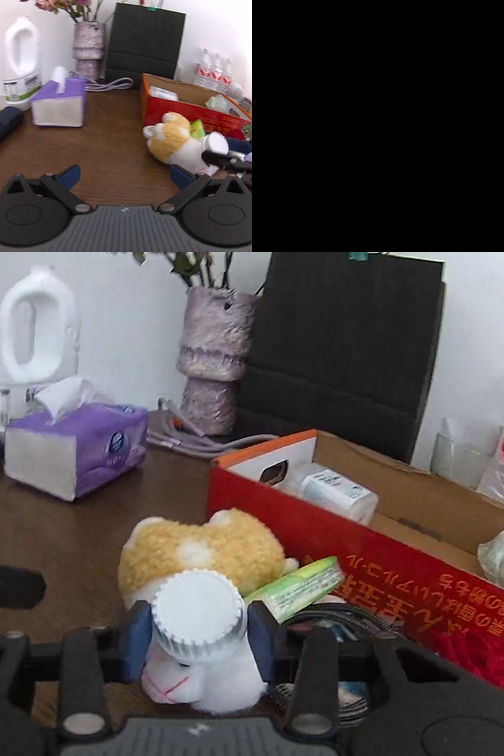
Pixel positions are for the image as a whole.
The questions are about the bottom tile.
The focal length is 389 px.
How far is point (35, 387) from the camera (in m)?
0.427
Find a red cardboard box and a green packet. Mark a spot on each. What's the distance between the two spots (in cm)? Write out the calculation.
Red cardboard box: at (433, 585), depth: about 20.6 cm
Green packet: at (298, 585), depth: about 20.4 cm
Offset in the image plane: about 9.1 cm
Depth offset = 20.6 - 20.4 = 0.2 cm
Total distance = sqrt(offset in the image plane^2 + depth offset^2) = sqrt(9.1^2 + 0.2^2) = 9.1 cm
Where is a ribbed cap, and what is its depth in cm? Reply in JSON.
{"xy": [199, 614], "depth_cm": 12.9}
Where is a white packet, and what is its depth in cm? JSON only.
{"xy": [334, 489], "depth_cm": 35.5}
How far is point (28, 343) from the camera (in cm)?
42.8
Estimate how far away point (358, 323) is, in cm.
40.9
